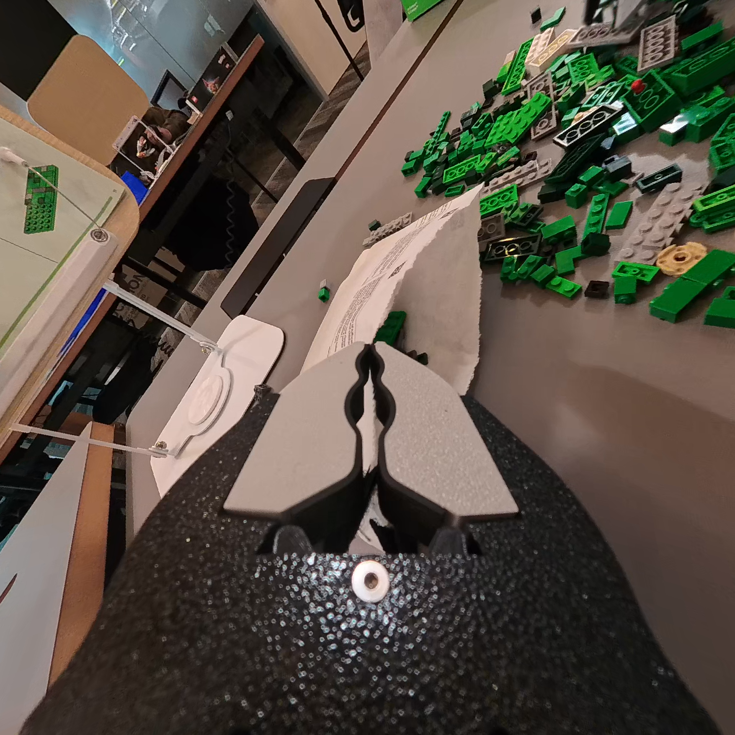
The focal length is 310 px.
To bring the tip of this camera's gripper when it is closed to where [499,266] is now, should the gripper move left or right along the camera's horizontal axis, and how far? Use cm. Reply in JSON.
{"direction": "right", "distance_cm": 8.7}

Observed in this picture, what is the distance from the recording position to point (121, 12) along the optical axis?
2.469 metres

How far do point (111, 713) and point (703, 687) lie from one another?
0.153 meters

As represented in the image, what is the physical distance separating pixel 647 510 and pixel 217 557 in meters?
0.146

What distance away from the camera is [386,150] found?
383mm

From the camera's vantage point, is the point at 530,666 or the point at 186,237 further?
the point at 186,237

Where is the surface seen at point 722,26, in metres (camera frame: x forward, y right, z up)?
(0.170, 0.196, 0.188)

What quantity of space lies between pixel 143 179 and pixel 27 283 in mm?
1523

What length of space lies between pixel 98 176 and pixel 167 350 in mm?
1554

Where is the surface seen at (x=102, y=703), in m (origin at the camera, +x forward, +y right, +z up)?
(0.038, -0.033, -0.042)

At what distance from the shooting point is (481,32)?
1.189ft

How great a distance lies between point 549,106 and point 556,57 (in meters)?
0.065

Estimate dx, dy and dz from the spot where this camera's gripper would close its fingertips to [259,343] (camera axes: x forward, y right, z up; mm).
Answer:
(216, -126, 19)

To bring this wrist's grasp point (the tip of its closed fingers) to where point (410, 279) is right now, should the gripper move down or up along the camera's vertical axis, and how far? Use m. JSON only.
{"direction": "up", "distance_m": 0.037}

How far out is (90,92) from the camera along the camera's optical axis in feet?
3.562

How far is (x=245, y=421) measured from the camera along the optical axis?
0.281ft

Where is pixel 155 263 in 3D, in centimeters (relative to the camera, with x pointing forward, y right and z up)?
(331.9, -227.7, 111.9)

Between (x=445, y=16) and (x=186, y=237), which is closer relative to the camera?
(x=445, y=16)

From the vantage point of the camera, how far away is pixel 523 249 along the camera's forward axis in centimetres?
19.3

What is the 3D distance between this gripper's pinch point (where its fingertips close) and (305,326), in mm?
192

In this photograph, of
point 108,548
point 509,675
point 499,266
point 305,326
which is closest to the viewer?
point 509,675

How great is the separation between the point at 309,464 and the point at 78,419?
9.673ft

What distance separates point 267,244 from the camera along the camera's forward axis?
19.54 inches

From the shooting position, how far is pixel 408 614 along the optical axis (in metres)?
0.046

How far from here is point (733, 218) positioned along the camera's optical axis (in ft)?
0.441

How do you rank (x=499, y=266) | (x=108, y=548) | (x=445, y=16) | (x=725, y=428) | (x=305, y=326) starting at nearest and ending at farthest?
(x=725, y=428) < (x=499, y=266) < (x=305, y=326) < (x=108, y=548) < (x=445, y=16)

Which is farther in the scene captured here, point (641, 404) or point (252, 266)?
point (252, 266)
